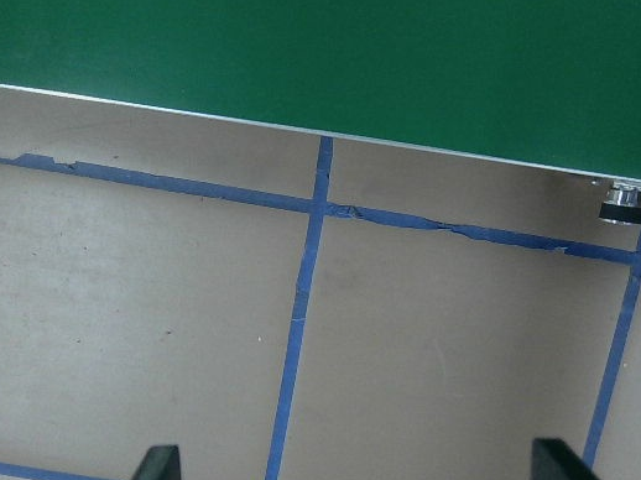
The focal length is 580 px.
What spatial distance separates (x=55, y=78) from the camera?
329 mm

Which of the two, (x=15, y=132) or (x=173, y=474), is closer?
(x=173, y=474)

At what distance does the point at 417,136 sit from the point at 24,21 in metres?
0.235

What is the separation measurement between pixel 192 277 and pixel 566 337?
282 millimetres

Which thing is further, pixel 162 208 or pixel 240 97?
pixel 162 208

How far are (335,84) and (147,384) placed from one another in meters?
0.263

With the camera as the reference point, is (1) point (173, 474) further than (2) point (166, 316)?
No

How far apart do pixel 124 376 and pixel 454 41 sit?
32.9 centimetres

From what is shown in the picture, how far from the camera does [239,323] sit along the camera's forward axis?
0.428 m

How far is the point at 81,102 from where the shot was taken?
0.402 m

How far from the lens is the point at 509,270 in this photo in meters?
0.425

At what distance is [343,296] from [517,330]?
13.3 centimetres

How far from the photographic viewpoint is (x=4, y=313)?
423 mm

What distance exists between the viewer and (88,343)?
1.404 ft

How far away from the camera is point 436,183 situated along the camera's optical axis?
1.363 ft

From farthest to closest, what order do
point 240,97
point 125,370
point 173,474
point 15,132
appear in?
1. point 125,370
2. point 15,132
3. point 240,97
4. point 173,474

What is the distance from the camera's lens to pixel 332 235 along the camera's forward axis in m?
0.419

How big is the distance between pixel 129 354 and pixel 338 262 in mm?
172

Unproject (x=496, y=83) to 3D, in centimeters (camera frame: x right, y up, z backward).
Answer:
(10.2, 9.1, -33.6)

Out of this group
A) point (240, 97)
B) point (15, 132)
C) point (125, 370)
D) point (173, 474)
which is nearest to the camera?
point (173, 474)

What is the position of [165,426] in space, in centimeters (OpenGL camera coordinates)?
(-11.9, -14.3, -43.9)

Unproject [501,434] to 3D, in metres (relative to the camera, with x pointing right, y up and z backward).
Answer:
(0.139, -0.150, -0.444)

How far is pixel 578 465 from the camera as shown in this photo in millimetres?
128
